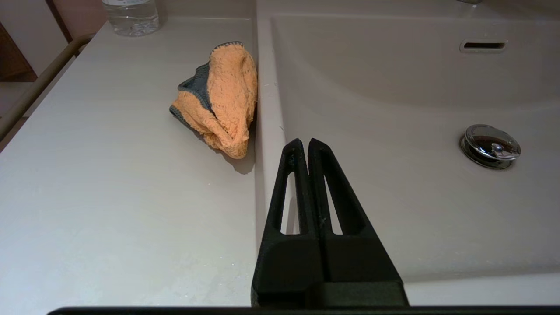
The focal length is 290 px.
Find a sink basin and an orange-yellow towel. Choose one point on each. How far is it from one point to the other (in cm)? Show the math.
Sink basin: at (394, 109), depth ≈ 39.4 cm
Orange-yellow towel: at (221, 100), depth ≈ 22.0 cm
Offset in the image plane ≈ 20.5 cm
Depth offset = 39.4 − 22.0 = 17.4 cm
Straight-line distance = √(offset in the image plane² + depth offset²) = √(20.5² + 17.4²) = 26.9 cm
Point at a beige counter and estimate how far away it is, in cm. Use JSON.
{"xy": [109, 197], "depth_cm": 22.6}
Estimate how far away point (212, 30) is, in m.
0.427
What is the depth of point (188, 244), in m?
0.202
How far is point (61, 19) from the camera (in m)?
0.466
